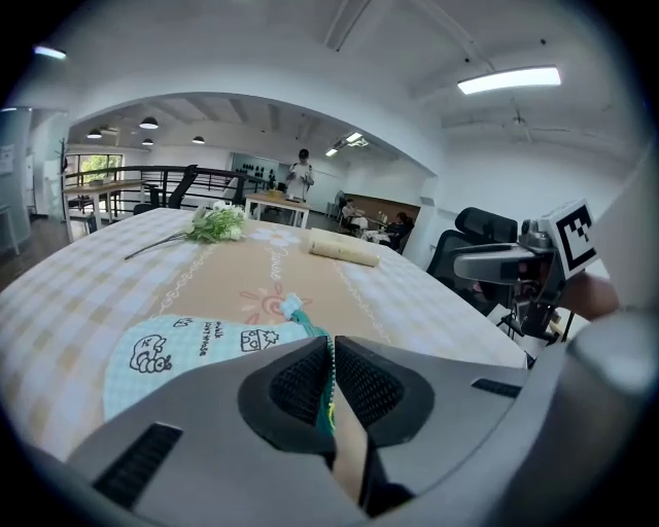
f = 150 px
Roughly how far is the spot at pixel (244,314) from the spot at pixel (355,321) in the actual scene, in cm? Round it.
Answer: 17 cm
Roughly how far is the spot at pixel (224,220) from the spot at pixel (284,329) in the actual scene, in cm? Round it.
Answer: 36 cm
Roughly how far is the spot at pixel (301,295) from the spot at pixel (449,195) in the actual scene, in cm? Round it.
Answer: 377 cm
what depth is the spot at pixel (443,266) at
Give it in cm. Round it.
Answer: 86 cm
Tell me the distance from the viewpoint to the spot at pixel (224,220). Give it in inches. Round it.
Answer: 15 in
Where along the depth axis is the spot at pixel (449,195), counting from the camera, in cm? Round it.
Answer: 261 cm
